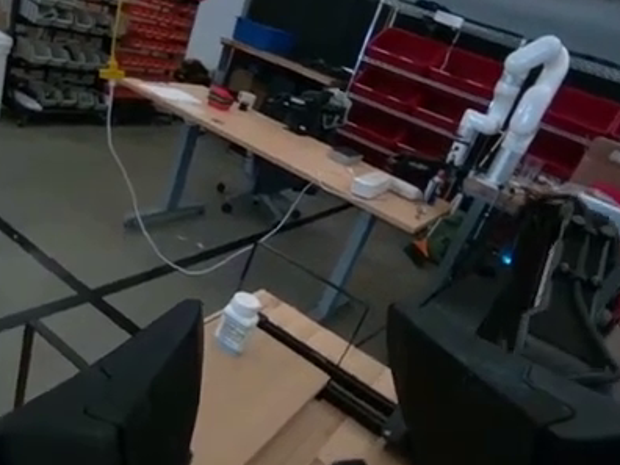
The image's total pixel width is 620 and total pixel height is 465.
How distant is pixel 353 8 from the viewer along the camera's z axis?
5152 mm

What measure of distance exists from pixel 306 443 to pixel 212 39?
18.125 feet

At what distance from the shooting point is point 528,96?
2227 mm

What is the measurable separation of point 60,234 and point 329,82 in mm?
3201

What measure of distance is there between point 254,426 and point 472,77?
15.680ft

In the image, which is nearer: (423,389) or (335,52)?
(423,389)

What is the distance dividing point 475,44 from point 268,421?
4969mm

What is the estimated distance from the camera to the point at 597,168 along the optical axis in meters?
2.731

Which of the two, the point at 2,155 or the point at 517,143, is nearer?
the point at 517,143

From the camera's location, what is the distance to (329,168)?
8.482 feet

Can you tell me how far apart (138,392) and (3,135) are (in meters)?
4.087

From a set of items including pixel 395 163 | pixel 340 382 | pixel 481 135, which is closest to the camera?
pixel 340 382

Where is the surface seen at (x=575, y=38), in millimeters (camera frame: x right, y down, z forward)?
(2347, -1730, 4789)

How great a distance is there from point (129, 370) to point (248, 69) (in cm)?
559.8

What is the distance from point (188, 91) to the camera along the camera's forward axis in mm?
3077

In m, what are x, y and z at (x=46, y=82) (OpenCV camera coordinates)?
(-2.166, -1.236, 3.950)

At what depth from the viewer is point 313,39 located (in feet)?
17.416

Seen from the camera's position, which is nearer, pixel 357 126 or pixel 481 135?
pixel 481 135

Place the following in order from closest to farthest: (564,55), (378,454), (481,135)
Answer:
(378,454) < (564,55) < (481,135)

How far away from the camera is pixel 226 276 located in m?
2.837

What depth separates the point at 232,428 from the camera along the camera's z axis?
23.84 inches

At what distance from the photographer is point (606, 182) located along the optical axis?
2.734 metres

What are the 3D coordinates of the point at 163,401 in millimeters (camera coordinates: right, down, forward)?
(-22, 25, 73)
